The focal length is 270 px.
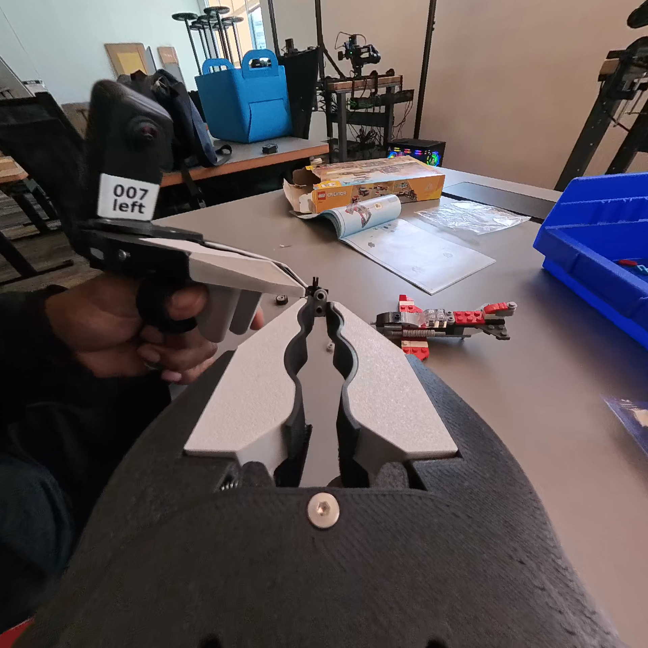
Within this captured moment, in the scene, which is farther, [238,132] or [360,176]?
[238,132]

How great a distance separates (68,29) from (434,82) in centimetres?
542.4

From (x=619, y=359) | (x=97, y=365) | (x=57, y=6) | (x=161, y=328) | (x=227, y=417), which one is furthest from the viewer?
(x=57, y=6)

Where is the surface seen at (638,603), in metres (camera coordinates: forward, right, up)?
(0.132, 0.153, -0.136)

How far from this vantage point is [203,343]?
0.208m

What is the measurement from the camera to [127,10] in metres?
4.183

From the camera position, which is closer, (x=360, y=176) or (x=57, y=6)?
(x=360, y=176)

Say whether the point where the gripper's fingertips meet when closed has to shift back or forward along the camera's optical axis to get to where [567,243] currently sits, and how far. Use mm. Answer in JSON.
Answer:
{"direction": "forward", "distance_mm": 140}

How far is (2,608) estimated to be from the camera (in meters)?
0.146

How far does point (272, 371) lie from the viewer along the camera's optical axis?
8.7 cm

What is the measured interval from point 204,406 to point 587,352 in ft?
1.056

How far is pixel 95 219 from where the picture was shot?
6.89 inches

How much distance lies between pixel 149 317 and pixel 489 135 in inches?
126.50

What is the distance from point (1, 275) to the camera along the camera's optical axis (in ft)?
6.835

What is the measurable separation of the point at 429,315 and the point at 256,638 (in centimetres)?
25.1

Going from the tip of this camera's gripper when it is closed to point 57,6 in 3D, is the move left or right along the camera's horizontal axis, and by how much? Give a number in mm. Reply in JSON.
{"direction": "left", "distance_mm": 3772}

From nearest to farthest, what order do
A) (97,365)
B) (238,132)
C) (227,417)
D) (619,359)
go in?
(227,417) → (97,365) → (619,359) → (238,132)

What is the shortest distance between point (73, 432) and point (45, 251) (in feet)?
10.262

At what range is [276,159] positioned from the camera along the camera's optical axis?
1.068 metres

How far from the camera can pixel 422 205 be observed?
0.545 metres

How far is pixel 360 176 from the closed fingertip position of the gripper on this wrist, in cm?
50.3

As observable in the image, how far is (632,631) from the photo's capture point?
12.6 centimetres

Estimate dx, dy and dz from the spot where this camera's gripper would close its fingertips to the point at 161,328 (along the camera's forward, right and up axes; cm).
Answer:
(1.9, -10.1, -1.7)

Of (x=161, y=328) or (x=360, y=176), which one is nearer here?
(x=161, y=328)

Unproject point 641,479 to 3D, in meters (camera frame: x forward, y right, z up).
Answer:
(0.170, 0.199, -0.097)

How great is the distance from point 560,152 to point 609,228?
2580mm

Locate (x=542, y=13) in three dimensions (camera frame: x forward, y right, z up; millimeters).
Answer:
(1863, 1495, 2127)
